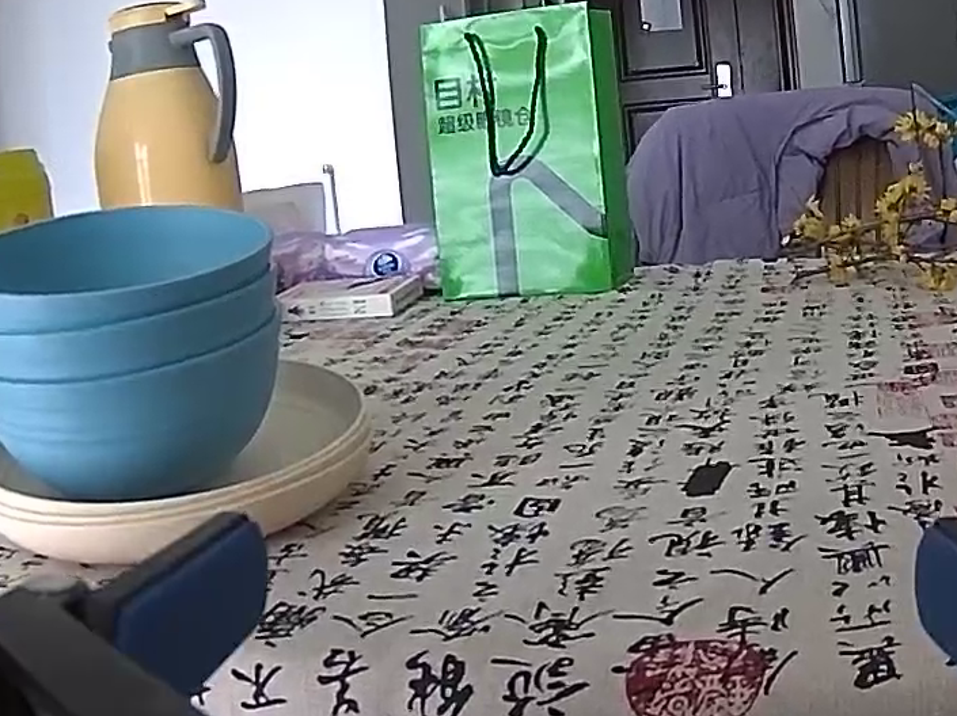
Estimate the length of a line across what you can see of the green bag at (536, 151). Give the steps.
Physical size: about 18.7 cm
Edge pixels: (430, 161), (624, 144)
Size in the image = sqrt((624 - 430)^2 + (161 - 144)^2) = 195 px
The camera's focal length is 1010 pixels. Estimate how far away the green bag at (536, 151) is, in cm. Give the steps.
Depth = focal length * physical size / size in the image = 1010 * 18.7 / 195 = 96.9 cm
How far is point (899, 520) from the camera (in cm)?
36.9
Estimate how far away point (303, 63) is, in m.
3.227
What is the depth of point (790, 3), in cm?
500.1
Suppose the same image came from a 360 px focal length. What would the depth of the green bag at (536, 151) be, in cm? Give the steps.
Depth = focal length * physical size / size in the image = 360 * 18.7 / 195 = 34.5 cm
